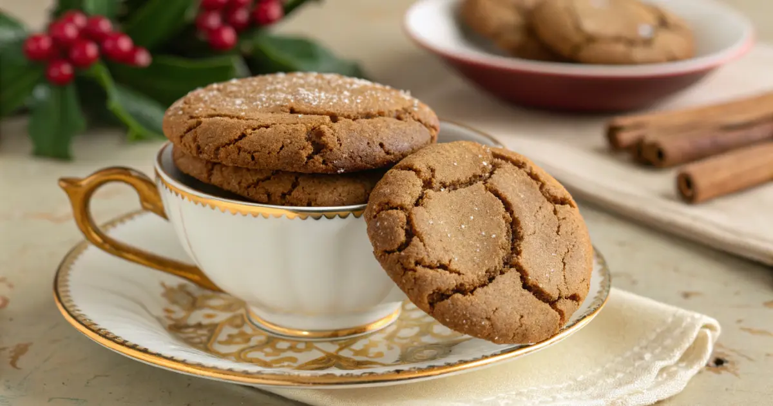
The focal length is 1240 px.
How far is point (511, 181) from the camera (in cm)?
33.2
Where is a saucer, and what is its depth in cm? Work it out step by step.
Location: (243, 347)
Opposite edges: (54, 296), (576, 331)
Size in the image = √((576 - 54)² + (331 - 296)²) = 523 px
Real size ≈ 14.5 cm
Distance from the camera = focal length · real size / size in the image = 1240 · 14.5 / 523 = 34.4 cm
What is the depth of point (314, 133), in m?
0.319
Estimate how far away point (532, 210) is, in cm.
32.9
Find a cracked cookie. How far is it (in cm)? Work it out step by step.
Location: (300, 124)
Opposite edges: (163, 121), (439, 126)
Size in the image = √((439 - 163)² + (126 - 121)²) = 276 px
Real size ≈ 7.3 cm
Distance from the camera = focal length · real size / size in the image = 1240 · 7.3 / 276 = 32.8 cm
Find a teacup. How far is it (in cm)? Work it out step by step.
Location: (263, 248)
Opposite edges: (59, 183), (402, 294)
Size in the image = √((402 - 59)² + (294 - 183)²) = 361 px
Real size ≈ 9.8 cm
Distance from the camera = focal length · real size / size in the image = 1240 · 9.8 / 361 = 33.7 cm
